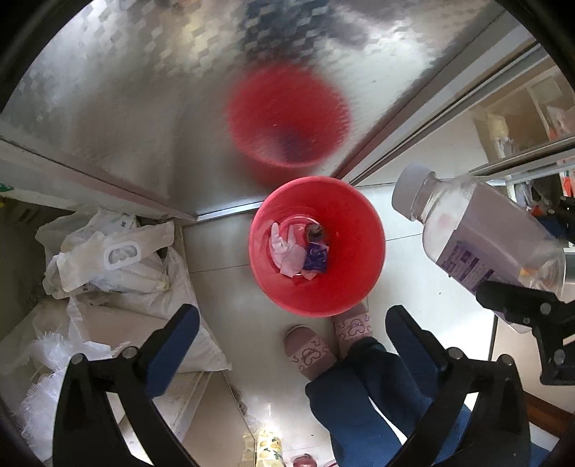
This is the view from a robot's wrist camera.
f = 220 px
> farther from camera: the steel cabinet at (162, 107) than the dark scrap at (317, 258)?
no
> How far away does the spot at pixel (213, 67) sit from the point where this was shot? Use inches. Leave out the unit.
3.5
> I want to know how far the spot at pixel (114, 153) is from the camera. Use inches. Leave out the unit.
5.1
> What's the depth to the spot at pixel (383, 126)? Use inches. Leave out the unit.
8.2
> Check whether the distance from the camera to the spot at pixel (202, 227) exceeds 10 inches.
yes
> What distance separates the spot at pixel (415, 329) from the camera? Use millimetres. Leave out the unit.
82
